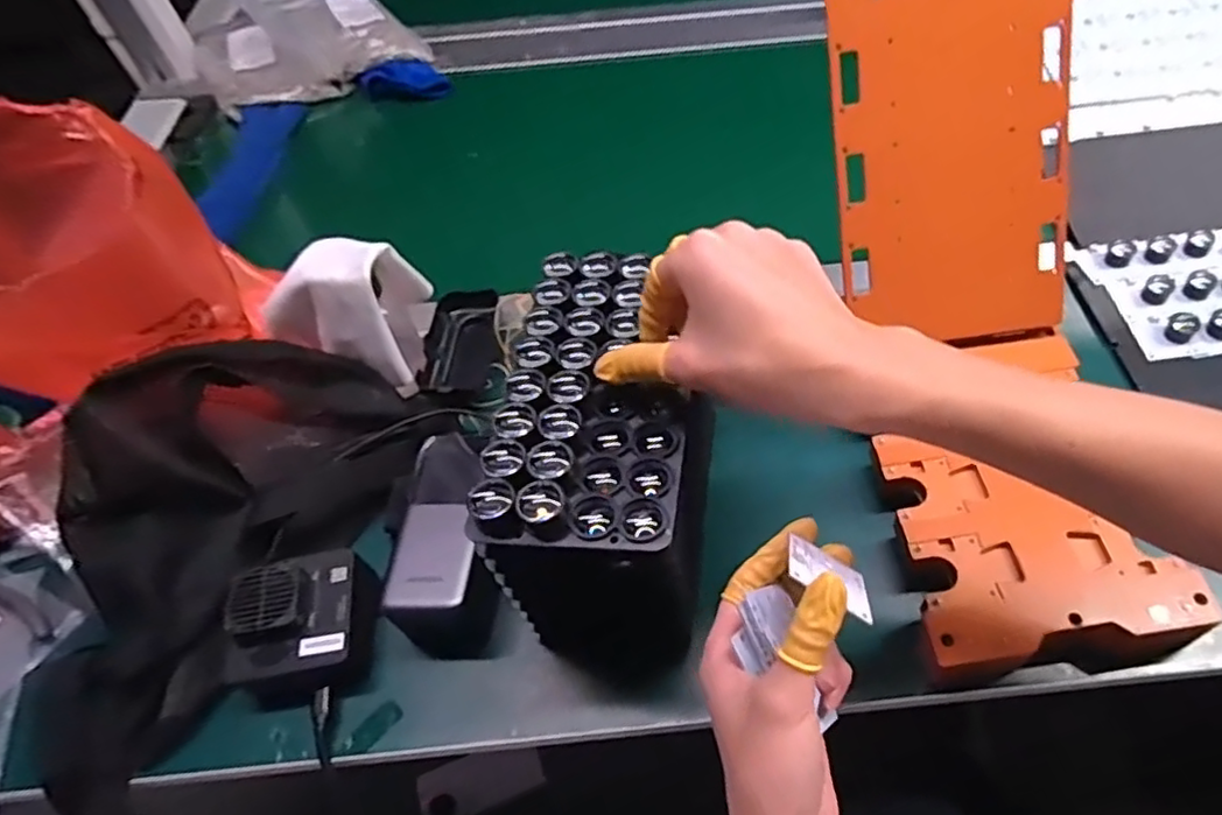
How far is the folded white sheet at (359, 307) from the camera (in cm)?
53.9
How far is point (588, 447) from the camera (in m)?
0.400
